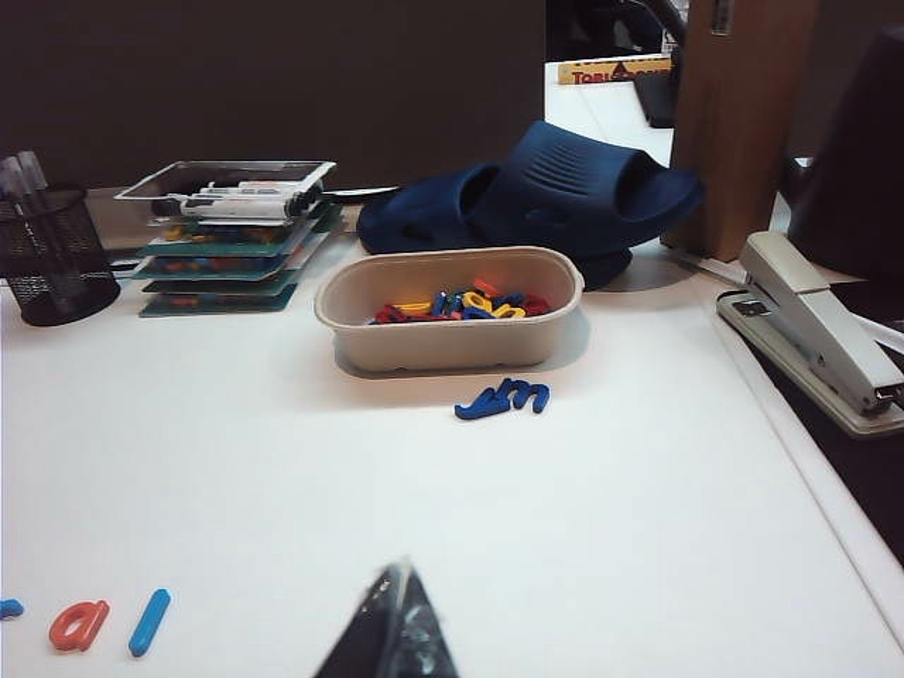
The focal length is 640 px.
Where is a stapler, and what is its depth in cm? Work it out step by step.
Location: (788, 314)
Edges: (785, 374), (848, 311)
Apparent size = sqrt((848 - 785)**2 + (374 - 311)**2) = 89 px
True size ~ 5.3 cm
Depth = focal length * true size / apparent size = 640 * 5.3 / 89 = 38.1 cm
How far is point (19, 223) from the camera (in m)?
0.525
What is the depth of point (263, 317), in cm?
55.0
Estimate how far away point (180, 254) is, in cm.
56.9
